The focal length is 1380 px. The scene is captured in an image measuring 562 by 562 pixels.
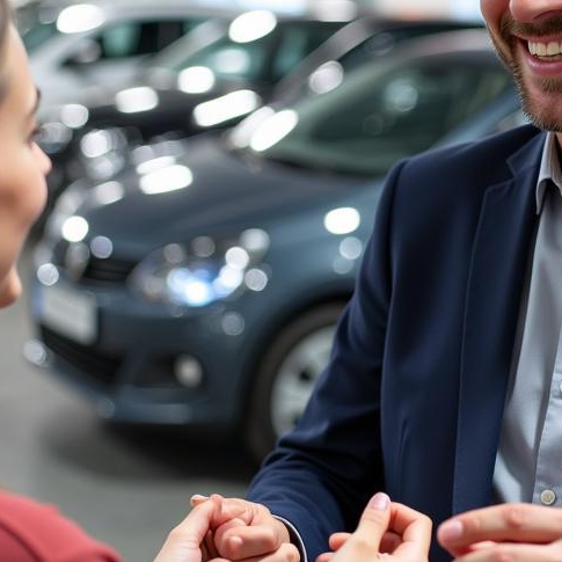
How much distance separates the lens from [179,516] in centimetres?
466

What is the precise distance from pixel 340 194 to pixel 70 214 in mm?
1099

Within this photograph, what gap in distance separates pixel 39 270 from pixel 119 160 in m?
2.87

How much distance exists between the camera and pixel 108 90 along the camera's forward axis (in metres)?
8.95

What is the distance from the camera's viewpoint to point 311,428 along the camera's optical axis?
6.07ft

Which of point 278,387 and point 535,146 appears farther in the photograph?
point 278,387

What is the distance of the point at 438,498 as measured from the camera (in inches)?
64.6

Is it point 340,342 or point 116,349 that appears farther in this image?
point 116,349

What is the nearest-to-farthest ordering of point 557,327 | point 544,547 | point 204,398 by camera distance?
point 544,547
point 557,327
point 204,398

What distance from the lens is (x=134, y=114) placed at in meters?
8.39

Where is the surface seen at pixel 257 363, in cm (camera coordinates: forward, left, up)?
(471, 8, -28)

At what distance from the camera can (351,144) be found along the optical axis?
529cm

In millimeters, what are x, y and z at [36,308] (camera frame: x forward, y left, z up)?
(5227, 921, -104)

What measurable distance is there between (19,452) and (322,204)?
1555 millimetres

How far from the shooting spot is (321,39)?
895cm

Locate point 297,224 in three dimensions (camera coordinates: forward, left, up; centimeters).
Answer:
(470, -6, 19)

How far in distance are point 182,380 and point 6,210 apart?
3685mm

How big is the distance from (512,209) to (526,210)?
2 centimetres

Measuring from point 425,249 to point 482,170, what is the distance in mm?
132

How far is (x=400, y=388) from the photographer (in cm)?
169

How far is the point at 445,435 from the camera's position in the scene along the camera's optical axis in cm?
164

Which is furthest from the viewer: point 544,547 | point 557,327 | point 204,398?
point 204,398
